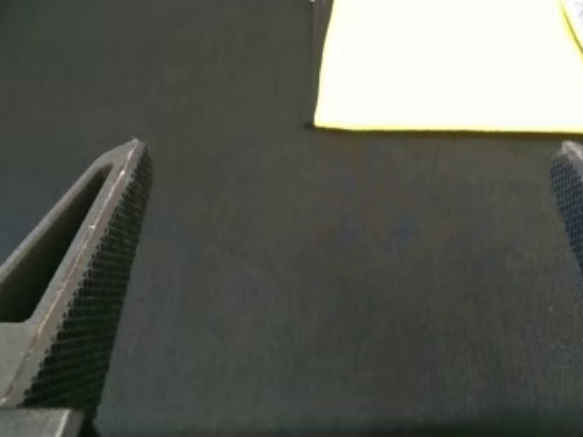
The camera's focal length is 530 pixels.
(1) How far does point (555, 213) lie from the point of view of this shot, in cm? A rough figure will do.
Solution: Point (555, 213) sits about 36 centimetres away.
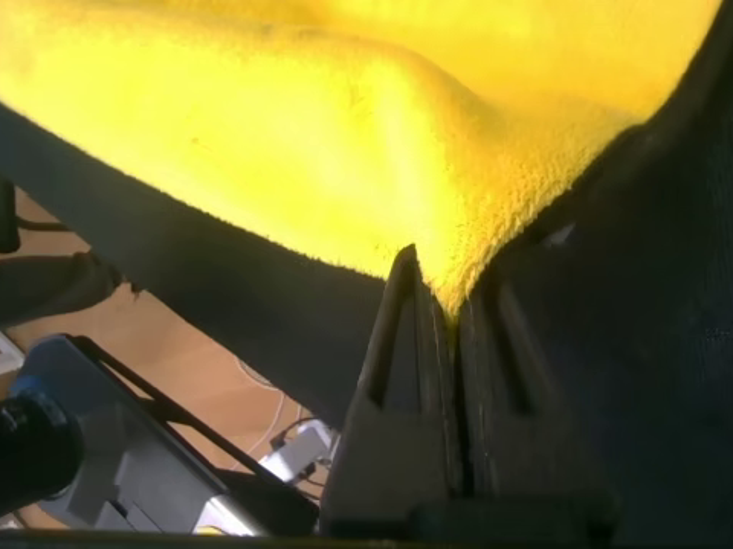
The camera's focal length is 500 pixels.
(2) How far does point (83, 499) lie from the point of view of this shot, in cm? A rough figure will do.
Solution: Point (83, 499) sits about 40 centimetres away.
